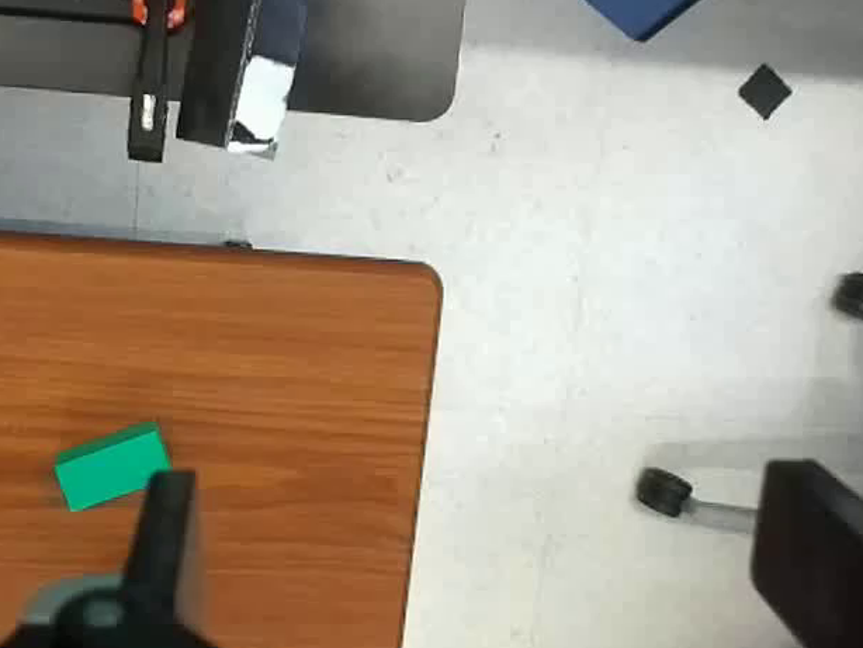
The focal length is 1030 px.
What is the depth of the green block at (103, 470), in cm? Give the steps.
Real size ≈ 5.9 cm
Edge pixels: (61, 486), (163, 448)
Size in pixels = √((163 − 61)² + (486 − 448)²) = 109 px
Depth = focal length × real size ÷ size in pixels = 1030 × 5.9 ÷ 109 = 55.8 cm
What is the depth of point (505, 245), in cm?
134.1
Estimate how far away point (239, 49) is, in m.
0.540
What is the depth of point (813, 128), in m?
1.362
